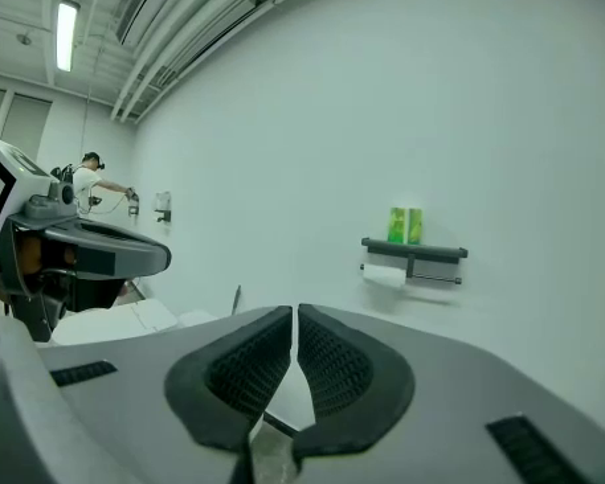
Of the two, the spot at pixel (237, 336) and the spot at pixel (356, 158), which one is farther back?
The spot at pixel (356, 158).
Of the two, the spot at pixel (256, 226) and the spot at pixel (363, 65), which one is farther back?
The spot at pixel (256, 226).
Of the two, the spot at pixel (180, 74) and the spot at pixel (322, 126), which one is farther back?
The spot at pixel (180, 74).
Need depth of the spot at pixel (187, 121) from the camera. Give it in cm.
Approximately 137.0 cm.
